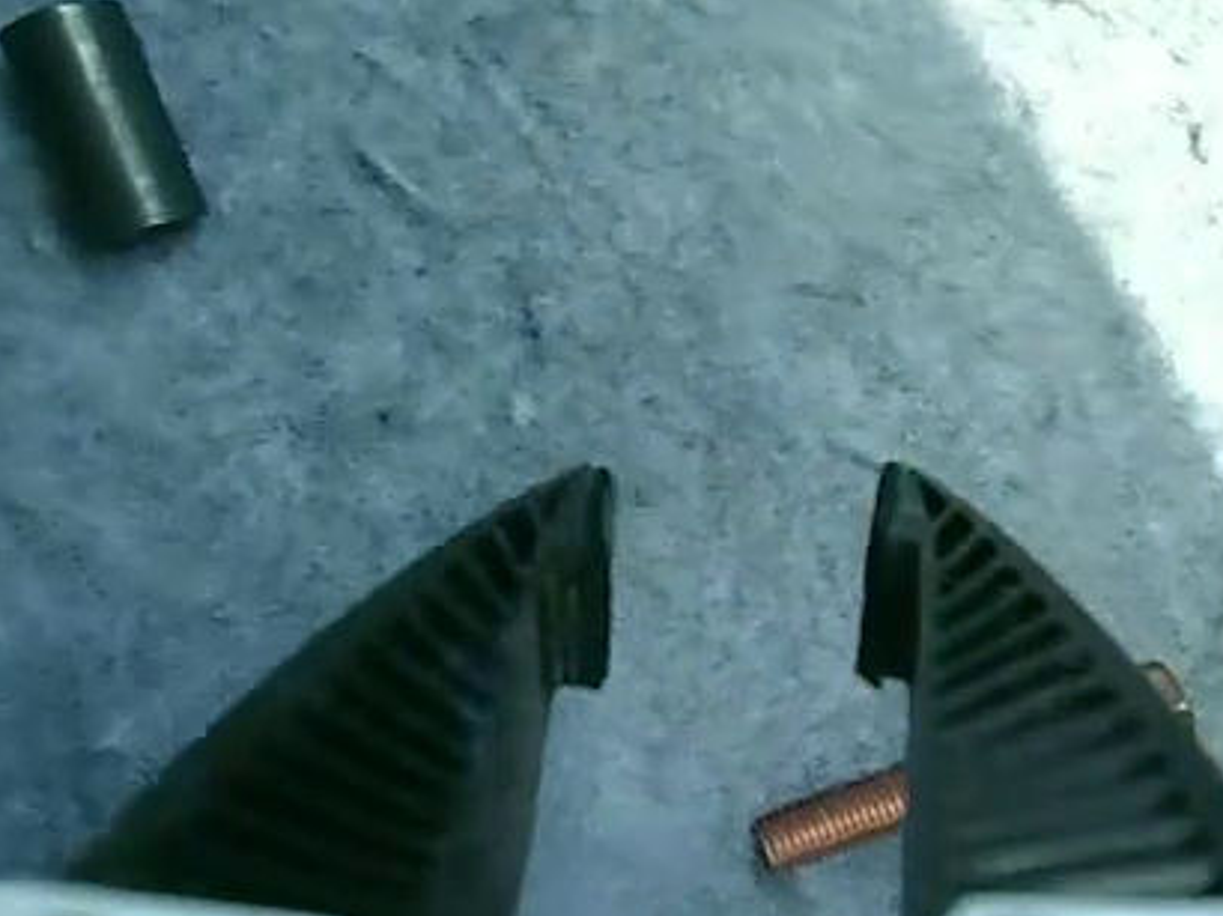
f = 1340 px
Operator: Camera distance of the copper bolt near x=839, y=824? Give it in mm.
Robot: Roughly 221 mm
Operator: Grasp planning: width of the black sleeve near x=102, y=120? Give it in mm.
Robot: Roughly 20 mm
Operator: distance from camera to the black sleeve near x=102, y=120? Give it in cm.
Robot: Roughly 19.2 cm
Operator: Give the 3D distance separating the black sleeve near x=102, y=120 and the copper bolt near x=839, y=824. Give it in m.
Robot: Roughly 0.158 m
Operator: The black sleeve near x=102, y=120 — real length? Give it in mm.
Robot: Roughly 35 mm
